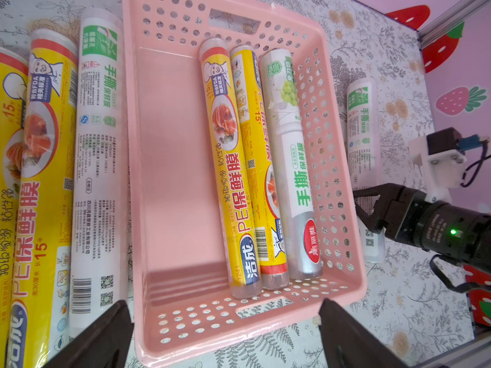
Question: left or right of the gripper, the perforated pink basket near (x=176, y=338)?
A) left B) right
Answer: A

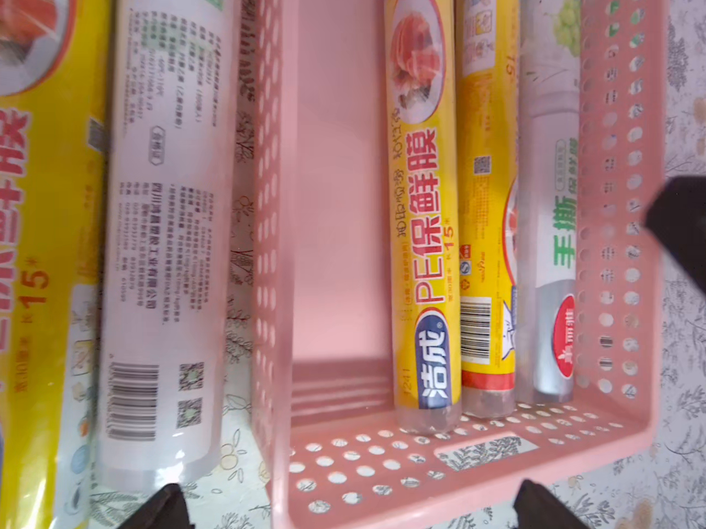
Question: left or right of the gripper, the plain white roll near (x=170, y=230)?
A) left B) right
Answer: A

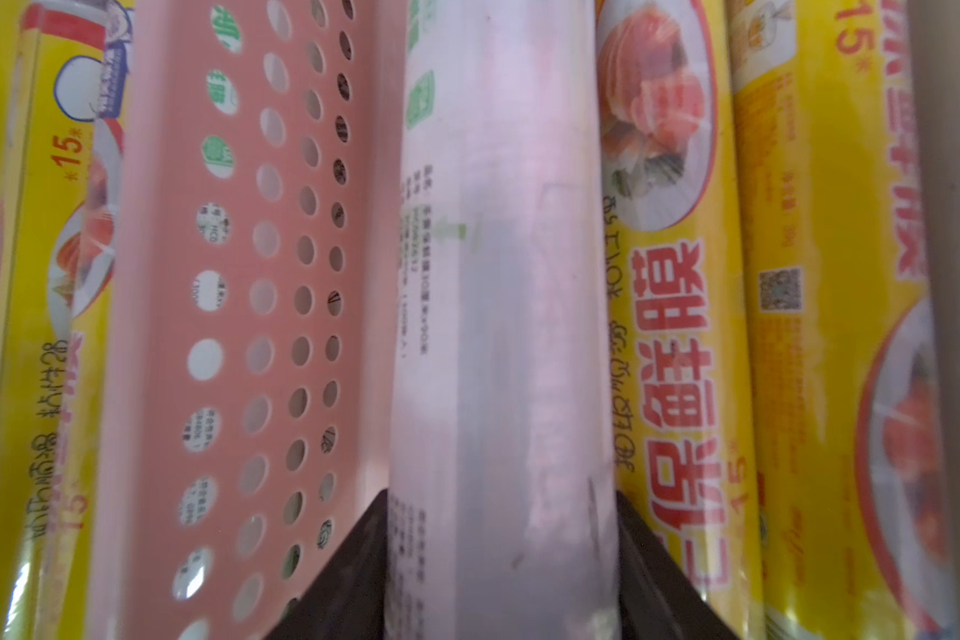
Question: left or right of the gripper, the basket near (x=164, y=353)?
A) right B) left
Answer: B

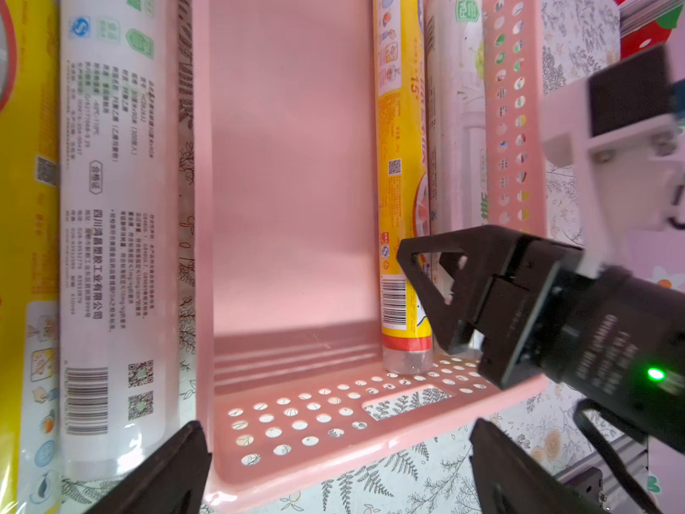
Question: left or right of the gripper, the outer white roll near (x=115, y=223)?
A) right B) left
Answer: B

